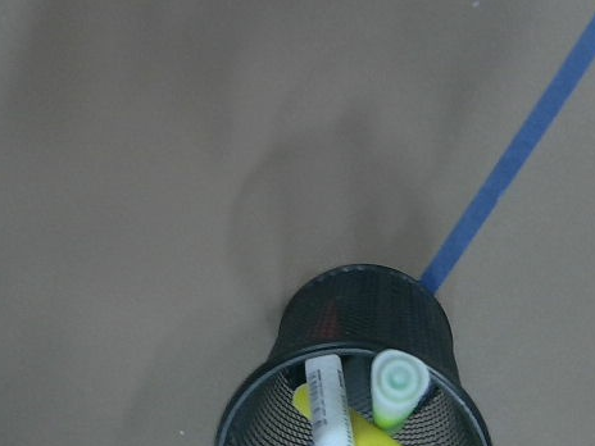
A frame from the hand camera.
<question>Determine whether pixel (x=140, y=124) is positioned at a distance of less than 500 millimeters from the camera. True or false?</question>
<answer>true</answer>
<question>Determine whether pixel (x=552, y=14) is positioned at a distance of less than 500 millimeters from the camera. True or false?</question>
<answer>true</answer>
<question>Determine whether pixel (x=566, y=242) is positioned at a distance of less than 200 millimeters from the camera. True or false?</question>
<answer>false</answer>
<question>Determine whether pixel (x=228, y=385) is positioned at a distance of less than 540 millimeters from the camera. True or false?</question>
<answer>true</answer>
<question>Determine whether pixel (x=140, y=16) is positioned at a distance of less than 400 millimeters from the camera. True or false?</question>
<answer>true</answer>
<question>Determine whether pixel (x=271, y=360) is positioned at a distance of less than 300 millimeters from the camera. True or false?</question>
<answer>true</answer>
